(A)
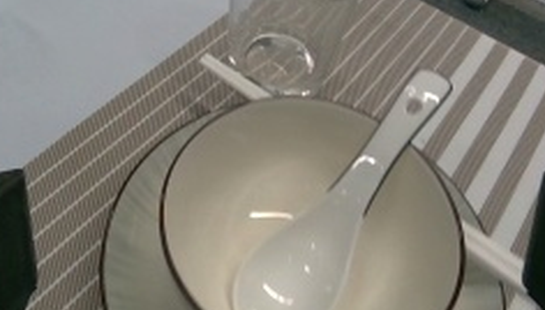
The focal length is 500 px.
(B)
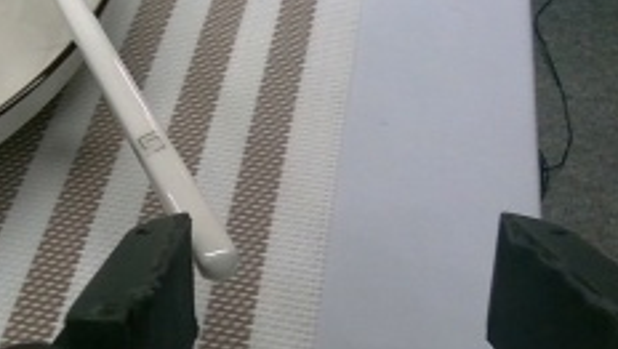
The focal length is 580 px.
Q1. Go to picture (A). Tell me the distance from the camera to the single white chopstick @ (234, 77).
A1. Roughly 272 mm

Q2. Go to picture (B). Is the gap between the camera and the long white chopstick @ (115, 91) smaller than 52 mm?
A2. No

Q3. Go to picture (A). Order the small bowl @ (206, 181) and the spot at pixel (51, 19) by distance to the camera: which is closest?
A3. The small bowl @ (206, 181)

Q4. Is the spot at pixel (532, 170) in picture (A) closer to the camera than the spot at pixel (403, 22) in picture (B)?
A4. No

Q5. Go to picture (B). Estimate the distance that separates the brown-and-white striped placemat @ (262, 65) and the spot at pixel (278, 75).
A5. Roughly 6 mm

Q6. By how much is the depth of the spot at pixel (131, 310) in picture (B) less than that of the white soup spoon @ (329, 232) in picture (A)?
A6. 150 mm

